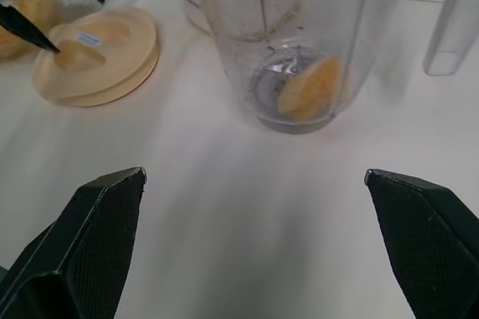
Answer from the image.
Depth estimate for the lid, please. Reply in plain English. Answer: It's about 0.335 m away.
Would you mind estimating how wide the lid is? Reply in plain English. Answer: About 0.128 m.
